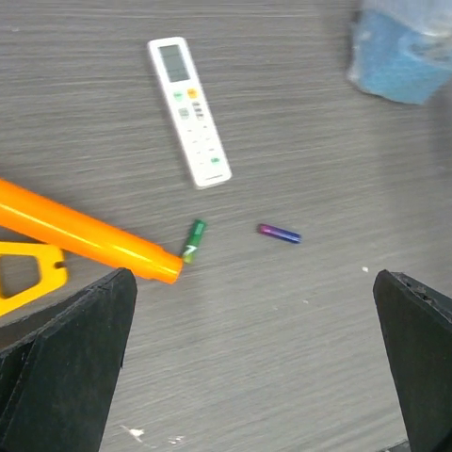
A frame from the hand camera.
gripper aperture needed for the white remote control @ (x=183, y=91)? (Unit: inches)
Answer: 1.4 in
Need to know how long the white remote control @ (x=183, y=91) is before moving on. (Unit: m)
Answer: 0.152 m
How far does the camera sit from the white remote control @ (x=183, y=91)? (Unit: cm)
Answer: 39.0 cm
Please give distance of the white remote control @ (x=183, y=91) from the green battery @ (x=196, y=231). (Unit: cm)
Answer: 13.5 cm
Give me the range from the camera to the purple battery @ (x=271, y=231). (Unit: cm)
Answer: 41.2 cm
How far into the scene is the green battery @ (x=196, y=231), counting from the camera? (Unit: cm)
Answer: 38.6 cm
